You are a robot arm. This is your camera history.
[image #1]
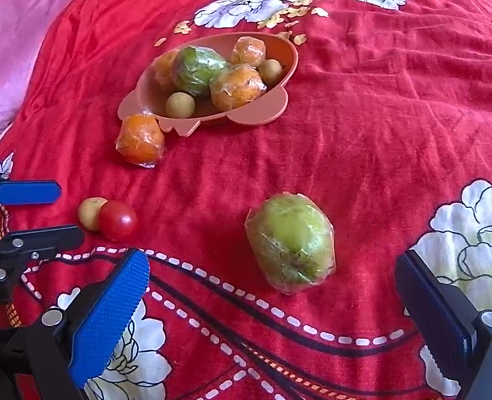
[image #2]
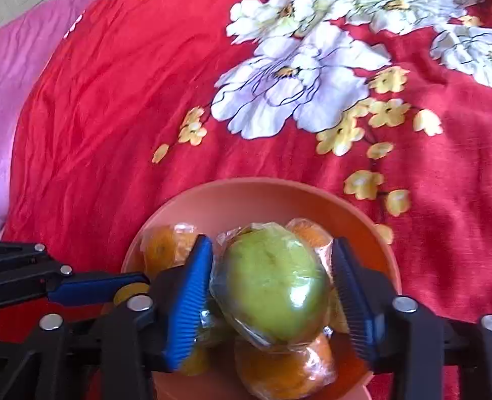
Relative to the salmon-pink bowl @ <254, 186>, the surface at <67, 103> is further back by 108 mm.
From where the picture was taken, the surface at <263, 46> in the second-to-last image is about 253 mm away.
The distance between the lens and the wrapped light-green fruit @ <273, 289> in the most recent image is 100 mm.
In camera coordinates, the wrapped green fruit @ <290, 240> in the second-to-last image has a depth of 136 mm.
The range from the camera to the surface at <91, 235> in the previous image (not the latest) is 207 mm.
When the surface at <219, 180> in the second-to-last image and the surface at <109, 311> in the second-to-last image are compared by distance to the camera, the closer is the surface at <109, 311> in the second-to-last image.
